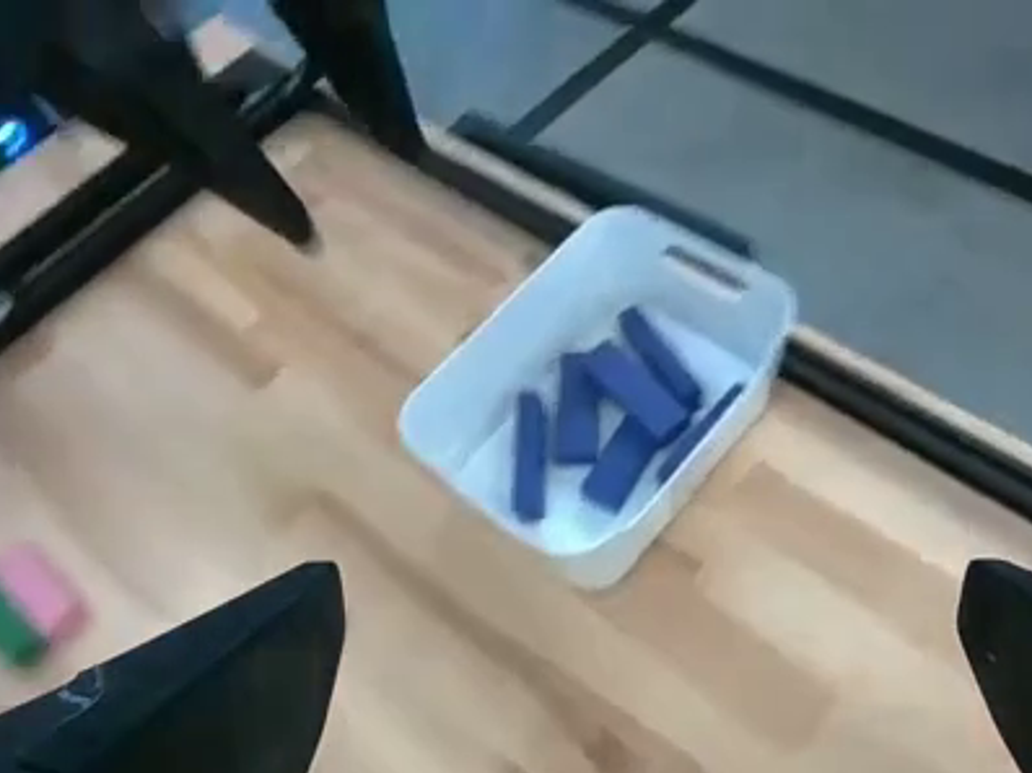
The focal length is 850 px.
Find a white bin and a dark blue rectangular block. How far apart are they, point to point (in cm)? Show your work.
White bin: at (633, 260), depth ~ 51.4 cm
Dark blue rectangular block: at (530, 405), depth ~ 50.9 cm
Offset across the image ~ 10.9 cm
Depth offset = 51.4 - 50.9 = 0.5 cm
Straight-line distance = sqrt(offset across the image**2 + depth offset**2) = sqrt(10.9**2 + 0.5**2) = 10.9 cm
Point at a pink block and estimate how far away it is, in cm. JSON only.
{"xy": [35, 584], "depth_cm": 52.5}
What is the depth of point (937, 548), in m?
0.457
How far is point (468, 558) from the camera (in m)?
0.494
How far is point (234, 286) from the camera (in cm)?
62.7
